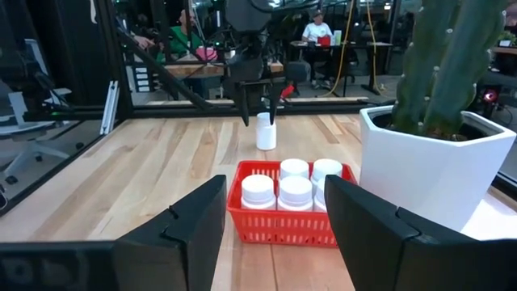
(1) Am I right that one of the pill bottles is wider than 0.8 inches?
A) Yes B) No
Solution: A
(2) From this vantage point, how far off is the pill bottles?
A) 20.4 inches B) 10.9 inches
Solution: B
